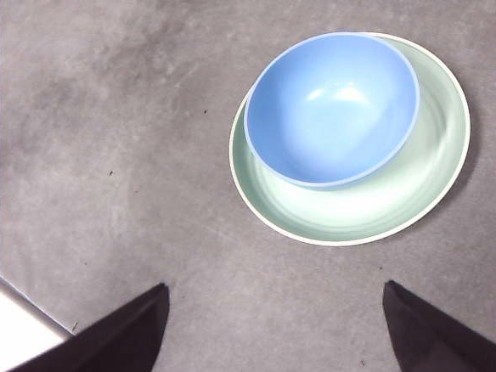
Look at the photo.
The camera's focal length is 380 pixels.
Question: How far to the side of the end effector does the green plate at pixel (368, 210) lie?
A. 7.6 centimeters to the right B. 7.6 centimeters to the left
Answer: A. 7.6 centimeters to the right

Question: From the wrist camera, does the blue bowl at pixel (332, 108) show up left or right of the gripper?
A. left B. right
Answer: B. right

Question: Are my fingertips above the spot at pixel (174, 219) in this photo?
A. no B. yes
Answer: A. no

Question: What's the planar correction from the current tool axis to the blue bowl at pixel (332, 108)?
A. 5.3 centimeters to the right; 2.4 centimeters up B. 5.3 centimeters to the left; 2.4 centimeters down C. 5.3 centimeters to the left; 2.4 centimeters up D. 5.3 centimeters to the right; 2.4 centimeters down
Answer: A. 5.3 centimeters to the right; 2.4 centimeters up

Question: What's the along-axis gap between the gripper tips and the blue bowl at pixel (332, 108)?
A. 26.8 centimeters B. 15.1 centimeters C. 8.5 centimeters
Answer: A. 26.8 centimeters

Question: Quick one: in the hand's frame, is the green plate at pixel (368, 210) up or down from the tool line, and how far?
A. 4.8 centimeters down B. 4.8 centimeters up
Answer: A. 4.8 centimeters down

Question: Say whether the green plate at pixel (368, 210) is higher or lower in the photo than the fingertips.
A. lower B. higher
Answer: B. higher

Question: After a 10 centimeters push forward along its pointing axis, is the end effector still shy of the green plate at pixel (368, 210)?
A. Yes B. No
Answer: A. Yes

